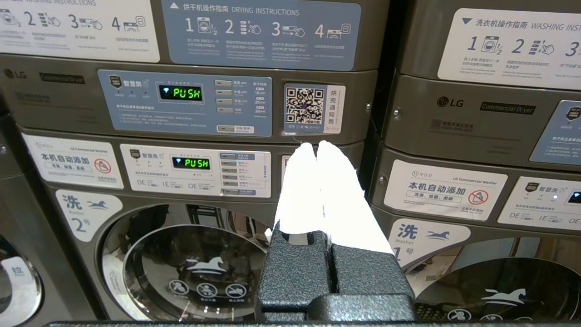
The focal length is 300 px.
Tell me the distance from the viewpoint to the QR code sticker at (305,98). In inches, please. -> Somewhere near 19 in.
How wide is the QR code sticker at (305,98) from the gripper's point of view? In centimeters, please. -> roughly 6 cm
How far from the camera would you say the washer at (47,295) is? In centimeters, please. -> Somewhere near 82 cm.
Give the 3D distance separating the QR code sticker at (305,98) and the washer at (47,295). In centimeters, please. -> Just about 91 cm.
